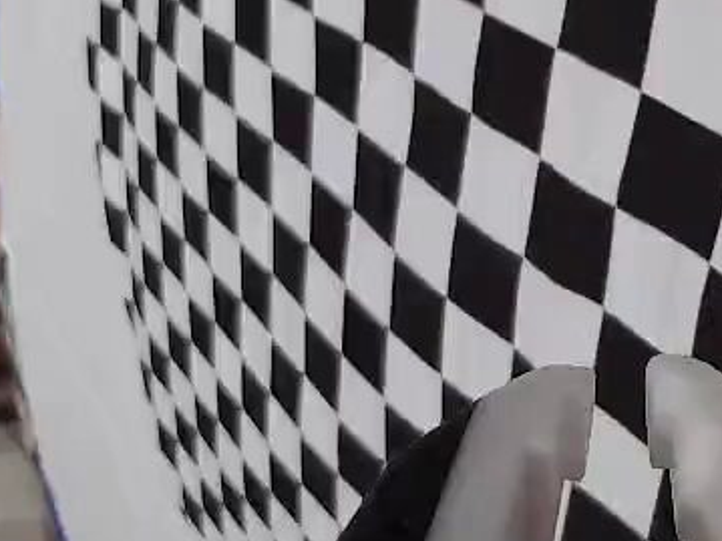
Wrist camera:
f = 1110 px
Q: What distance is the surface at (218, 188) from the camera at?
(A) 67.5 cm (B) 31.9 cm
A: (B) 31.9 cm
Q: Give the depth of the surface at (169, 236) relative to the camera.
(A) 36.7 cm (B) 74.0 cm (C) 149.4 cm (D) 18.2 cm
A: (A) 36.7 cm
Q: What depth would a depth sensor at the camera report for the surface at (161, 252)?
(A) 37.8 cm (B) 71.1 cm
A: (A) 37.8 cm
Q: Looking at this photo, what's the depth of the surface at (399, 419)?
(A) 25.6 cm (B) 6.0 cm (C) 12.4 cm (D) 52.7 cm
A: (A) 25.6 cm
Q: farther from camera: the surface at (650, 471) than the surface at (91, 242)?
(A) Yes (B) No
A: (B) No
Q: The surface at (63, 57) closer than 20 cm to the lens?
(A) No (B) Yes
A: (A) No
